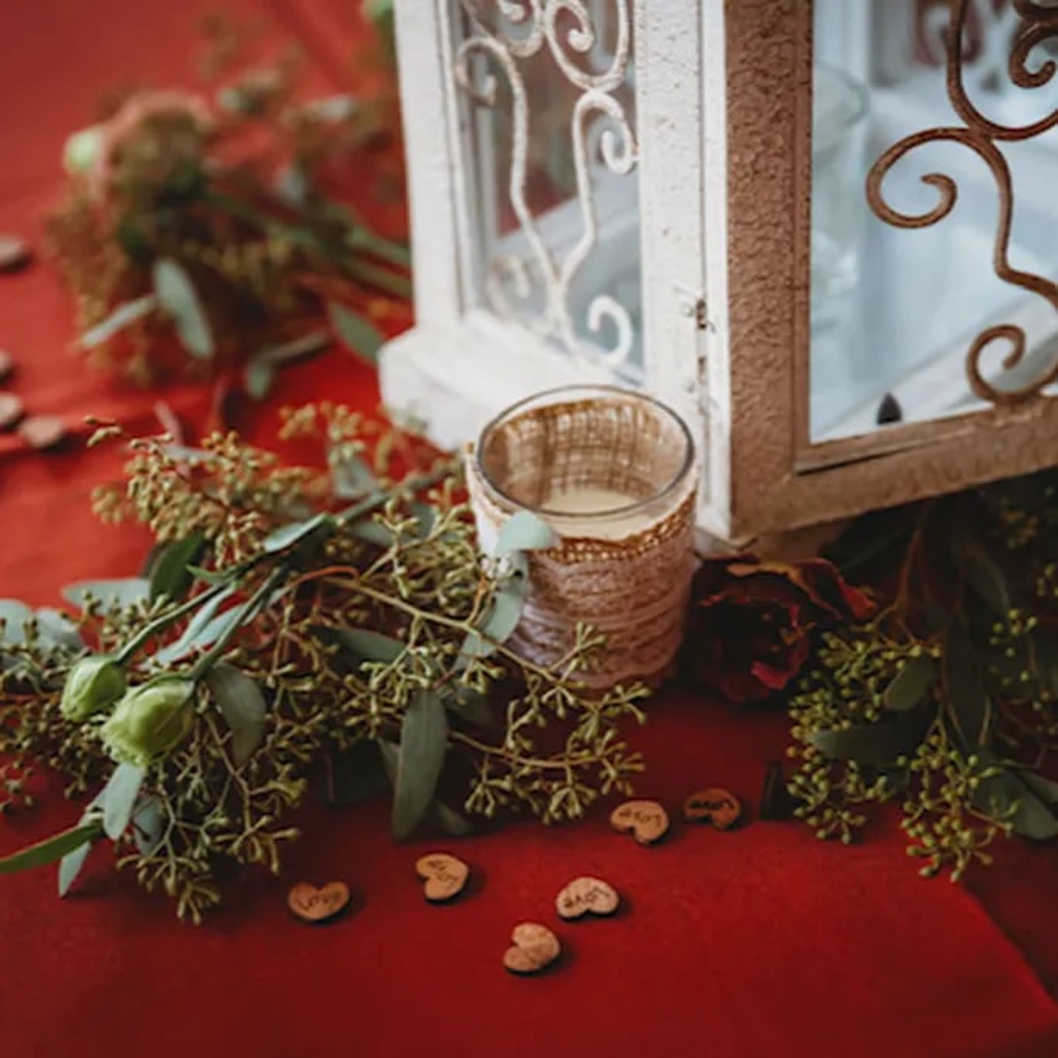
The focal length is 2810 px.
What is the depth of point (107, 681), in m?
0.652
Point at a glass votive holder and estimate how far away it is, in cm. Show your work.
Pixel: (594, 523)
Opposite edges: (563, 390), (632, 678)
Apparent size = sqrt((632 - 563)**2 + (678 - 390)**2) = 296 px
Real size ~ 7.5 cm
Depth = focal length * real size / apparent size = 2810 * 7.5 / 296 = 71.2 cm
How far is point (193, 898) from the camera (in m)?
0.670
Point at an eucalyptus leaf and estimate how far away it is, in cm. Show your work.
Pixel: (419, 760)
Opposite edges: (402, 840), (432, 691)
Apparent size = sqrt((432 - 402)**2 + (840 - 691)**2) = 152 px
Real size ~ 3.7 cm
Depth = focal length * real size / apparent size = 2810 * 3.7 / 152 = 68.4 cm
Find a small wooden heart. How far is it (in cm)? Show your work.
Pixel: (318, 900)
Opposite edges: (287, 903), (348, 897)
Apparent size = sqrt((348 - 287)**2 + (903 - 897)**2) = 61 px
Real size ~ 1.5 cm
Depth = focal length * real size / apparent size = 2810 * 1.5 / 61 = 69.1 cm
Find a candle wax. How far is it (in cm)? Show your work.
Pixel: (593, 511)
Opposite edges: (542, 504), (650, 520)
Apparent size = sqrt((650 - 542)**2 + (520 - 504)**2) = 109 px
Real size ~ 2.8 cm
Depth = focal length * real size / apparent size = 2810 * 2.8 / 109 = 72.2 cm
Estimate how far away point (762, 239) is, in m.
0.680
